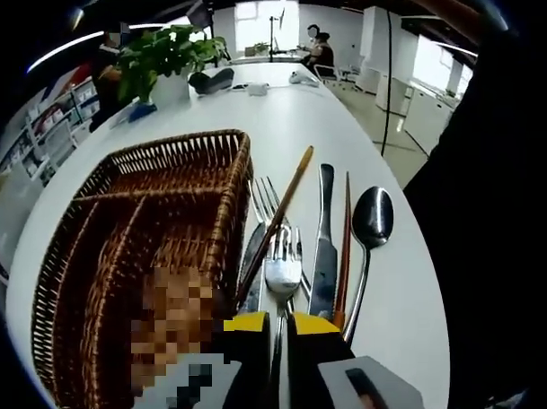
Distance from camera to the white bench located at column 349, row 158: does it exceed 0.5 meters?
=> no
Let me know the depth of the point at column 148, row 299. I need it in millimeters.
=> 117
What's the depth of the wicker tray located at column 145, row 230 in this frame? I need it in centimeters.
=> 14.1
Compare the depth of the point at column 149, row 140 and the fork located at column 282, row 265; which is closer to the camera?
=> fork located at column 282, row 265
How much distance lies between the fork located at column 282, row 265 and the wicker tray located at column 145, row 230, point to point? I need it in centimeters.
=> 12.6
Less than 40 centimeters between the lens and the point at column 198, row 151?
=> yes
